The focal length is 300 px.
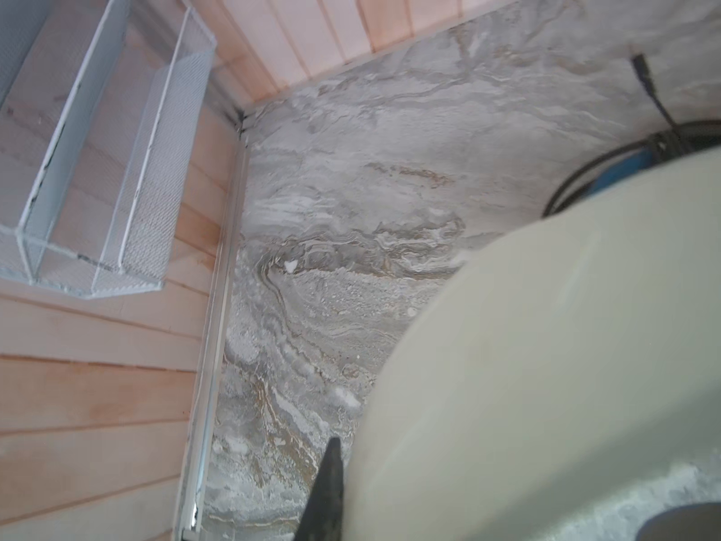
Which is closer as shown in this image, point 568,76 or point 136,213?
point 136,213

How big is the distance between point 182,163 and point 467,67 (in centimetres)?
37.2

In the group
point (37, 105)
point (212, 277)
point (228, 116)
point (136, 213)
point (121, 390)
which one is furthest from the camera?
point (228, 116)

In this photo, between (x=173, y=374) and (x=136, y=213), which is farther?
(x=173, y=374)

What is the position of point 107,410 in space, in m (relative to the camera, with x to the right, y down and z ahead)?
(-0.309, 0.160, 0.359)

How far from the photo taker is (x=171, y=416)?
0.429 m

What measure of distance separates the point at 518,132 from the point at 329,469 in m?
0.384

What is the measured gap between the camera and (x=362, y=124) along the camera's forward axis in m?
0.446

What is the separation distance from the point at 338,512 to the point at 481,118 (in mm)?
409

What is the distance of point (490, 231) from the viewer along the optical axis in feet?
1.079

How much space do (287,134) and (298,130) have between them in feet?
0.075

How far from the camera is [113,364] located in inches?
14.63

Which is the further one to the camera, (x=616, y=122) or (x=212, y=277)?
(x=212, y=277)

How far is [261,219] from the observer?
0.465 meters

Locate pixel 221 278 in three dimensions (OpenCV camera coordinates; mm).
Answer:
(-227, 13, 491)

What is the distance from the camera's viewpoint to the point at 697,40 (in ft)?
1.026

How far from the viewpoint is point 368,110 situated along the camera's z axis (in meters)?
0.450

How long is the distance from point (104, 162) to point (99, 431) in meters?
0.308

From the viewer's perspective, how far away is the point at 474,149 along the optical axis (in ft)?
1.202

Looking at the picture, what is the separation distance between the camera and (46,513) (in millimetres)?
297

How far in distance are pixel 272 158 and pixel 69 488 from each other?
18.31 inches

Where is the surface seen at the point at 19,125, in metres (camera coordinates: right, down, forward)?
(-0.338, -0.135, 0.298)

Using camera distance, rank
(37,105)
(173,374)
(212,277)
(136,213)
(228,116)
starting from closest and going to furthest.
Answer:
(136,213)
(37,105)
(173,374)
(212,277)
(228,116)
